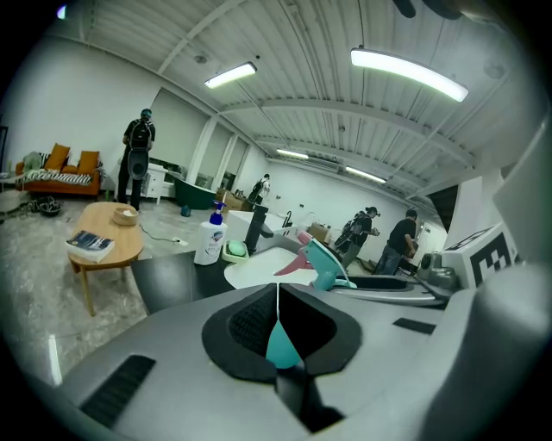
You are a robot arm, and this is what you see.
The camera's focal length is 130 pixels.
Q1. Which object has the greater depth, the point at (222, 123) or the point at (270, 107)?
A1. the point at (222, 123)

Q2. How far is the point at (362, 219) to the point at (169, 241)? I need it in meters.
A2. about 3.58m

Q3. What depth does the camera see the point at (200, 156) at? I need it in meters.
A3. about 3.13m

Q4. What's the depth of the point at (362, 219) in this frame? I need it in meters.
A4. about 2.64m

